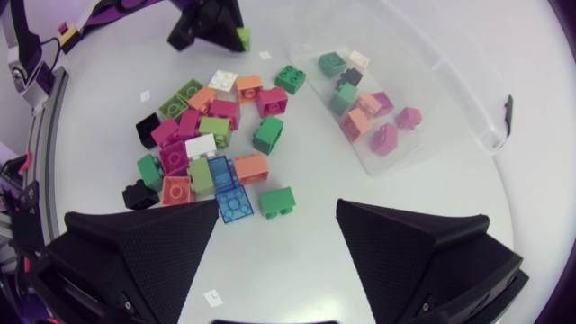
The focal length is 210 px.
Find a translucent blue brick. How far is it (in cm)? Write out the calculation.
Pixel: (235, 206)
Opposite edges: (230, 191), (238, 218)
Span in the image = √((238 - 230)² + (218 - 191)²) = 28 px
Real span ≈ 2.8 cm
Distance = focal length × real span / span in the image = 210 × 2.8 / 28 = 21.0 cm
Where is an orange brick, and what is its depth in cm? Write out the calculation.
Pixel: (250, 166)
Opposite edges: (236, 172), (267, 164)
Span in the image = √((267 - 236)² + (172 - 164)²) = 32 px
Real span ≈ 3.1 cm
Distance = focal length × real span / span in the image = 210 × 3.1 / 32 = 20.3 cm
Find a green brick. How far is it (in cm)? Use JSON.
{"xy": [291, 77], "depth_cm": 26.4}
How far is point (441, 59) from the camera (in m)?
0.09
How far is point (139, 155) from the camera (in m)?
0.22
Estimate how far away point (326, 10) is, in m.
0.17
